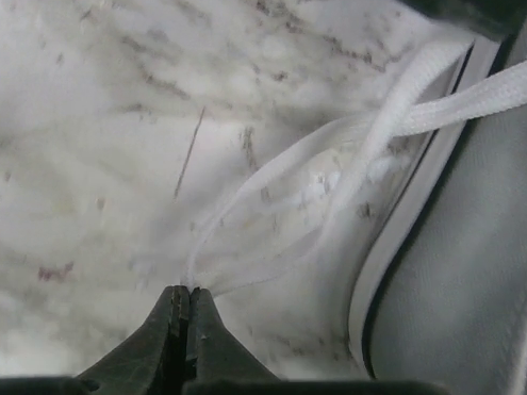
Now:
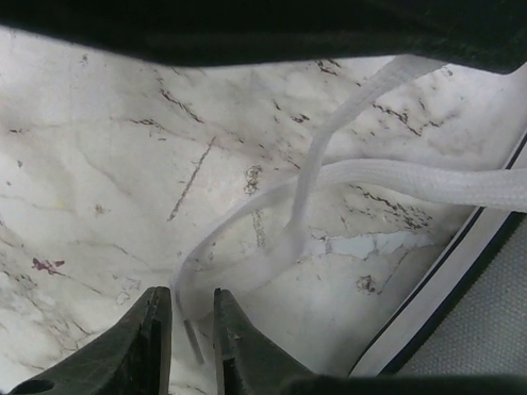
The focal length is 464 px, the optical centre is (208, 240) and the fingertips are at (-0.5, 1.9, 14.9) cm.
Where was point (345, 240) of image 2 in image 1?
[339, 176]
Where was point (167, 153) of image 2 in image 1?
[161, 134]
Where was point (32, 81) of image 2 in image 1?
[6, 91]
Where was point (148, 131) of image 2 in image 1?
[138, 116]
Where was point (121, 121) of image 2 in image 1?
[110, 112]
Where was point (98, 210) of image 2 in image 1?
[100, 204]
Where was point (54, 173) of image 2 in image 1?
[46, 178]
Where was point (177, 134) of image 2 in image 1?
[167, 113]
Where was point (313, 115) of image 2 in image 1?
[290, 71]
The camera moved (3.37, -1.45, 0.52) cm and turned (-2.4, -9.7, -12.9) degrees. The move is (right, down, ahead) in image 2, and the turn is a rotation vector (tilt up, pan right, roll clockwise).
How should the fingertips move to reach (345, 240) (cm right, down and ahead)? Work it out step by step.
In image 1: (339, 176)
Lens distortion: small
Corrected for the turn = (339, 176) rotated by (2.4, 9.7, 12.9) degrees = (444, 194)
Disparity in x = 444 - 345 = 99 px
Pixels from centre = 444 - 208 = 236 px
Depth = (focal length · move right - pixels from centre · move ahead) / disparity = (464 · 3.37 - 236 · 0.52) / 99 = (1563.68 - 122.72) / 99 = 1440.96 / 99 = 14.6 cm
Right of the camera = (x - centre x) · depth / focal length = (345 - 208) · 14.6 / 464 = 4.3 cm
Down from the camera = (y - centre y) · depth / focal length = (240 - 240) · 14.6 / 464 = 0.0 cm
From the fingertips = (right, down, depth) - fingertips = (4.3, 0.0, 14.6) - (-0.5, 1.9, 14.9) = (4.8, -1.9, -0.3) cm
Between the fingers? maybe
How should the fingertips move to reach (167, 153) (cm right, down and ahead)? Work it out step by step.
In image 1: (161, 134)
Lens distortion: small
Corrected for the turn = (161, 134) rotated by (2.4, 9.7, 12.9) degrees = (266, 114)
Disparity in x = 266 - 167 = 99 px
Pixels from centre = 266 - 208 = 58 px
Depth = (focal length · move right - pixels from centre · move ahead) / disparity = (464 · 3.37 - 58 · 0.52) / 99 = (1563.68 - 30.16) / 99 = 1533.52 / 99 = 15.5 cm
Right of the camera = (x - centre x) · depth / focal length = (167 - 208) · 15.5 / 464 = -1.4 cm
Down from the camera = (y - centre y) · depth / focal length = (153 - 240) · 15.5 / 464 = -2.9 cm
From the fingertips = (right, down, depth) - fingertips = (-1.4, -2.9, 15.5) - (-0.5, 1.9, 14.9) = (-0.9, -4.8, 0.6) cm
Between the fingers? no
